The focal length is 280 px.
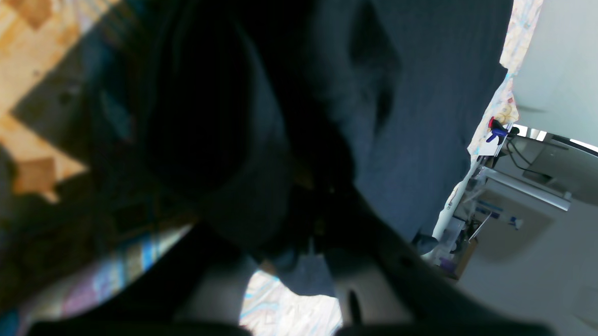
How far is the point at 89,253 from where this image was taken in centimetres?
7.3

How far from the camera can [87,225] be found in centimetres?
7.0

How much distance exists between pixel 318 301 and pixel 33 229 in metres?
0.202

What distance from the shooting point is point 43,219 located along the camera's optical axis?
62mm

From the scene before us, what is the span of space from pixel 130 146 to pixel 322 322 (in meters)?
0.247

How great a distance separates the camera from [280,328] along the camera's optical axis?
0.583 ft

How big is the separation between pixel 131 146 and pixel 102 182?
0.011m

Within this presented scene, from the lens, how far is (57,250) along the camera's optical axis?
2.64 inches

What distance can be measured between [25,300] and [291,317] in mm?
153

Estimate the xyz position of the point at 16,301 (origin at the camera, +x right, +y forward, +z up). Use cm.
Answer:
(-6.7, 6.4, -3.2)

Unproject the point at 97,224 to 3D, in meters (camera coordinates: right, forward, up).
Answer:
(-0.053, 0.072, -0.015)

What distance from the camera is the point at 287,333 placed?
190mm

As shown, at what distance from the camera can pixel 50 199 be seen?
0.203 ft

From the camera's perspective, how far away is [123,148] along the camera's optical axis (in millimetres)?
71

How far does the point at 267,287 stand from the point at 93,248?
0.083 metres

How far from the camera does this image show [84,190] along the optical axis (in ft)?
0.219

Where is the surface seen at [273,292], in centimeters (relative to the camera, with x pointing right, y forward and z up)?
(-1.4, 14.8, -6.7)
